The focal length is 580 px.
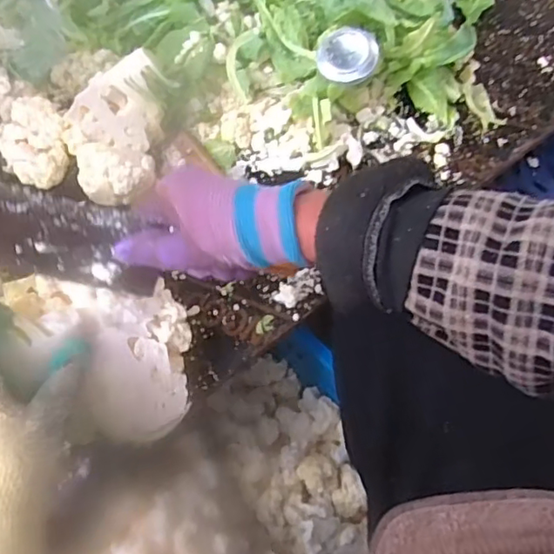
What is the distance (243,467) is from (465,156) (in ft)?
1.393

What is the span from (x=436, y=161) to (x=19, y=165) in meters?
0.451

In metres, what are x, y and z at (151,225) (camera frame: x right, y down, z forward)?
(-0.091, -0.038, 0.422)

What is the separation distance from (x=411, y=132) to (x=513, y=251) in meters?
0.382

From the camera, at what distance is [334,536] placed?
0.623 meters

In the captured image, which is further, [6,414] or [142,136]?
[142,136]

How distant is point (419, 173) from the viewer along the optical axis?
375mm

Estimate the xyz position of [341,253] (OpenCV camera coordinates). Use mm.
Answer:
(40, -14, 365)

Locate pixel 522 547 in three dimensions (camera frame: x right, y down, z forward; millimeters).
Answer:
(156, 172, 376)

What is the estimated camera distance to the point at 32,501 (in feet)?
1.210

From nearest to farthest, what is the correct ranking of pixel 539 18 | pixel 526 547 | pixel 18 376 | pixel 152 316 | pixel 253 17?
pixel 526 547 → pixel 18 376 → pixel 152 316 → pixel 253 17 → pixel 539 18

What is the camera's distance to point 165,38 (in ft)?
2.213

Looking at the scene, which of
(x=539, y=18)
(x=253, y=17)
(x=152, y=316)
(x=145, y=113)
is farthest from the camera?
(x=539, y=18)

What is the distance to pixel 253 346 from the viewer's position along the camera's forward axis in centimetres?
55.0

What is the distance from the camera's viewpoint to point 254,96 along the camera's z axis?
26.07 inches

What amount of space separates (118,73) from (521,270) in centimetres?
45.8

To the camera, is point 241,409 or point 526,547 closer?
point 526,547

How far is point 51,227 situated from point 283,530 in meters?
0.404

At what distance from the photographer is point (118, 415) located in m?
0.467

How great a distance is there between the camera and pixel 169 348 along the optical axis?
0.493 meters

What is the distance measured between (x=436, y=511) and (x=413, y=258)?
20.2 cm

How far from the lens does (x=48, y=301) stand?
0.504 metres

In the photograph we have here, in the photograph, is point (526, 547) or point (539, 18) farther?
point (539, 18)
